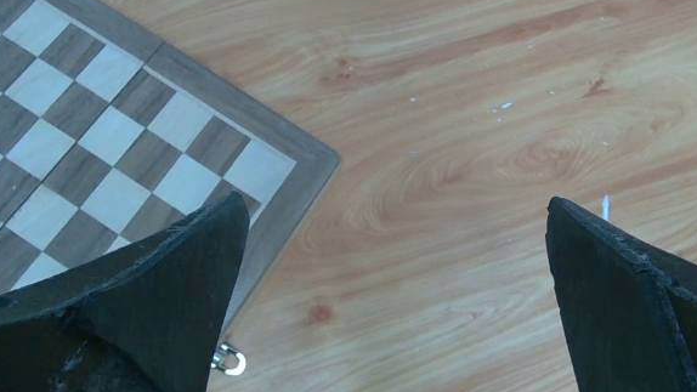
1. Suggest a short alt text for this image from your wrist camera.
Checkered game board on wood-grain surface
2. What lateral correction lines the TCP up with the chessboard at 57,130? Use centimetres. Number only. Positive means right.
-21.3
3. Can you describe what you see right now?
A grey and white checkered board with a metal clasp at its edge lies on a light wood-grain surface, with two dark gripper fingers reaching in from the bottom corners.
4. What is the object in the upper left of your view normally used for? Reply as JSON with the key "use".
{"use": "playing board games such as chess or checkers"}
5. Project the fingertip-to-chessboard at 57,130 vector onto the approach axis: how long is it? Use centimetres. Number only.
13.2
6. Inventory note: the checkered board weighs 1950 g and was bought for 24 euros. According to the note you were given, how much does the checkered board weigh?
The checkered board weighs 1950 g.
